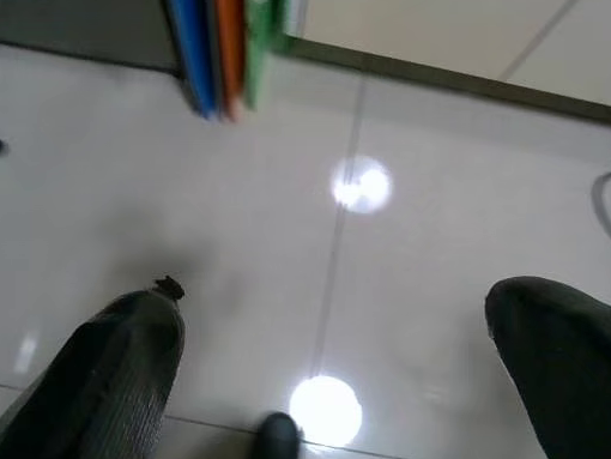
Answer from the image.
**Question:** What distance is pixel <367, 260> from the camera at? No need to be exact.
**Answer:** ~30in.

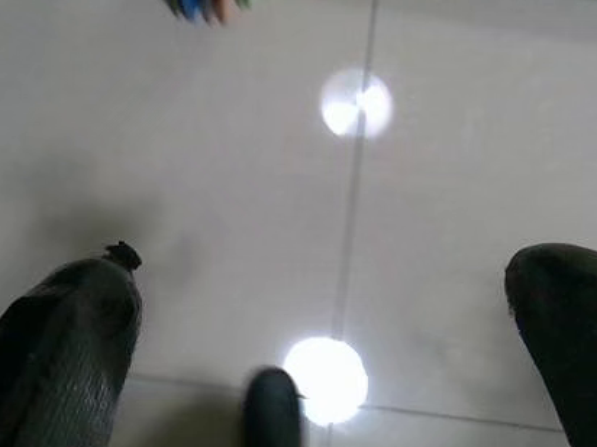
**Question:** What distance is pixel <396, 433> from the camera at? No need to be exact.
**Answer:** ~28in.

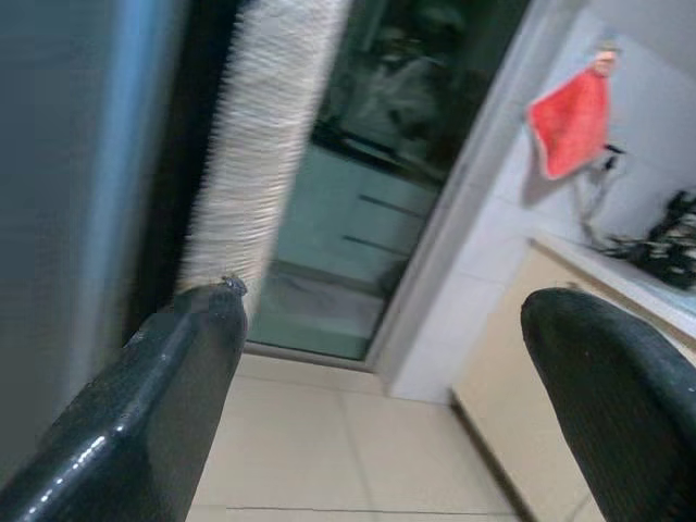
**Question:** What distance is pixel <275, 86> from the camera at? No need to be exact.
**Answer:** ~3in.

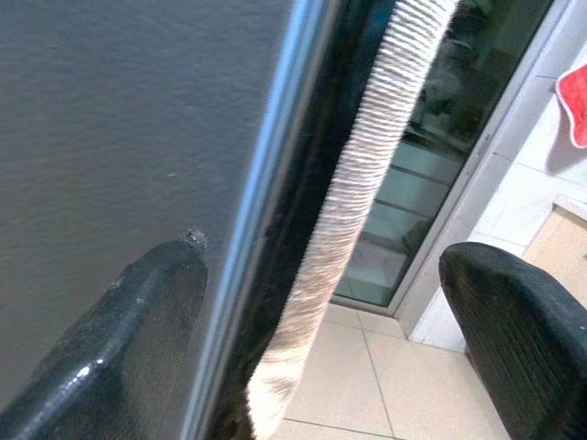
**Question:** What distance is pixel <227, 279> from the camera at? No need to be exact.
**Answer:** ~5in.

